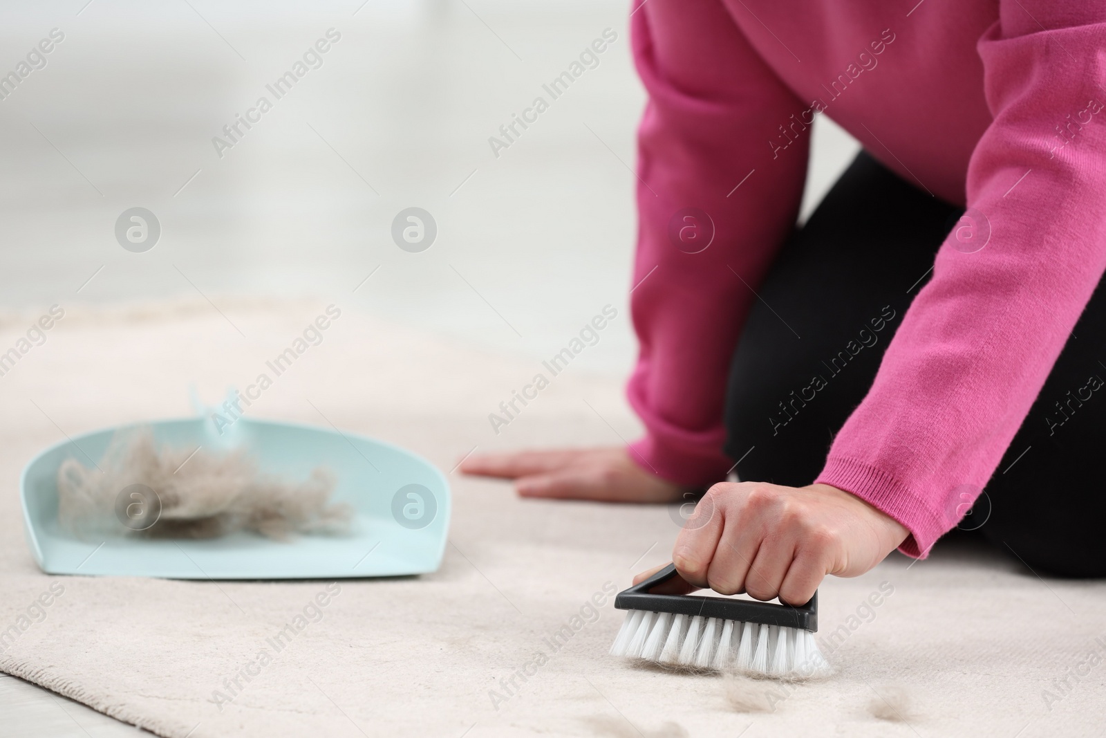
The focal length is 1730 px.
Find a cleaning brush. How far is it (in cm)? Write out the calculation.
Pixel: (719, 633)
Opposite edges: (615, 606), (821, 653)
Apparent span = √((821 - 615)² + (653 - 606)²) = 211 px
Actual span ≈ 9.8 cm
Distance from the camera = focal length · actual span / apparent span = 1730 · 9.8 / 211 = 80.4 cm
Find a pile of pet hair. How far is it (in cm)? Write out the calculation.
Pixel: (193, 492)
Opposite edges: (58, 481), (352, 510)
Apparent span = √((352 - 58)² + (510 - 481)²) = 295 px
Actual span ≈ 17.5 cm
Distance from the camera = focal length · actual span / apparent span = 1730 · 17.5 / 295 = 102.6 cm
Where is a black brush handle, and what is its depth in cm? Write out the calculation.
Pixel: (717, 604)
Opposite edges: (619, 593), (816, 620)
Apparent span = √((816 - 619)² + (620 - 593)²) = 199 px
Actual span ≈ 9.0 cm
Distance from the camera = focal length · actual span / apparent span = 1730 · 9.0 / 199 = 78.2 cm
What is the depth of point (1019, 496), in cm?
103.8
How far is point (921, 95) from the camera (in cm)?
102.2
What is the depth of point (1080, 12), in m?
0.839
